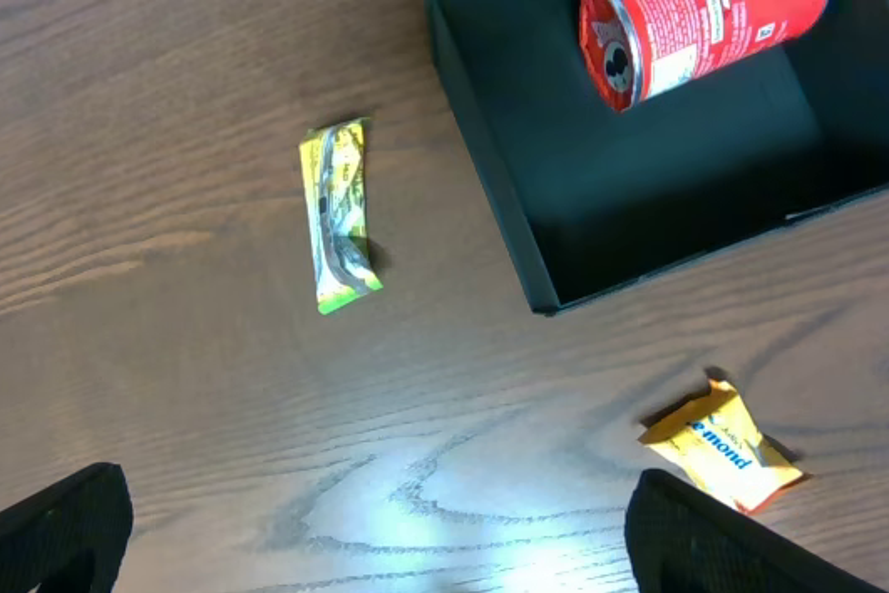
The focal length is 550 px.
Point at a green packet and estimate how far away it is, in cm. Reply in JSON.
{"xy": [330, 148], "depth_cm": 34.3}
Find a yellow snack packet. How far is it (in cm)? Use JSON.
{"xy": [707, 436], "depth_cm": 31.0}
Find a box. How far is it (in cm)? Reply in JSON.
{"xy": [628, 191], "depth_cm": 34.1}
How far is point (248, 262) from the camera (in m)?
0.386
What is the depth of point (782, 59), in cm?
32.7
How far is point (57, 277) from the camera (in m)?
0.412
